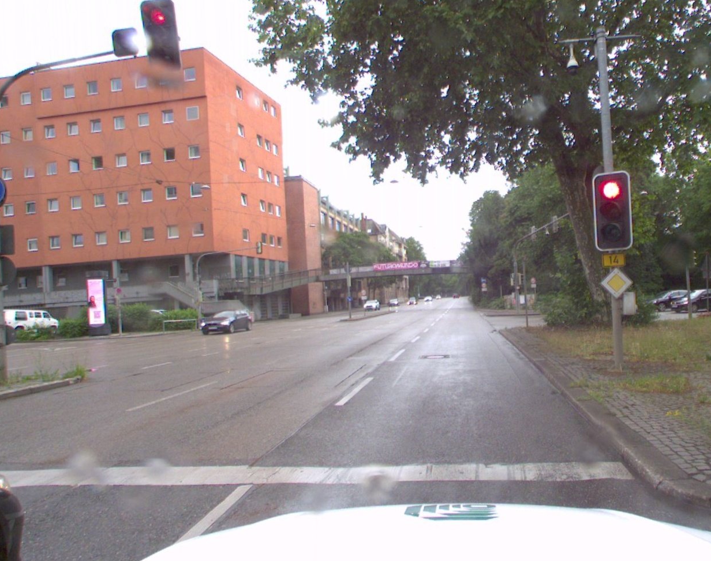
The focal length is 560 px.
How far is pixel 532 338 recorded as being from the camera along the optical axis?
17103mm

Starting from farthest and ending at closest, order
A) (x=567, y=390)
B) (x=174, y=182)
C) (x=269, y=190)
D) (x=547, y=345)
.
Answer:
(x=269, y=190) > (x=174, y=182) > (x=547, y=345) > (x=567, y=390)

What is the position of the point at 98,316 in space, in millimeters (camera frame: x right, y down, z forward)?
(-18522, 2691, 45018)

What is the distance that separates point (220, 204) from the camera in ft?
201

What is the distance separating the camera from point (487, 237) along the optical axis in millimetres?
63809

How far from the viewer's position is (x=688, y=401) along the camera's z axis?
6.51 metres

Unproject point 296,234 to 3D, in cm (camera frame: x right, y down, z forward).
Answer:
(-753, -627, 8097)

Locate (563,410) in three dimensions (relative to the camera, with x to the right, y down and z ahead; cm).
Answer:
(279, 171, 707)

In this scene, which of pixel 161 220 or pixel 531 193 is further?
pixel 161 220

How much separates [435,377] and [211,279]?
55049 mm

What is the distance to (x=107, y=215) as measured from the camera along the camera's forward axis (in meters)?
63.3

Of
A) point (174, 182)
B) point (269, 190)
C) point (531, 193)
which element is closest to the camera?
point (531, 193)

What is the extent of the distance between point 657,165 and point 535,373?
1624cm

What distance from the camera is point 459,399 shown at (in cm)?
826

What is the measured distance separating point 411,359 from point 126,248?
54.6 meters

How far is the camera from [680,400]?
6.54 metres

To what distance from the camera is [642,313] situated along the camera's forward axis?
19.9 meters

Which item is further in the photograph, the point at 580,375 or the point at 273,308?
the point at 273,308

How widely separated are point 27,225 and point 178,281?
16949 millimetres

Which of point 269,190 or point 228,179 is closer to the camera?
point 228,179

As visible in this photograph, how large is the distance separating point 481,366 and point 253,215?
5815 cm

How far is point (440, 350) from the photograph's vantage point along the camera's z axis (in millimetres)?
15728

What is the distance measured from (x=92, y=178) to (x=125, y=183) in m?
3.88
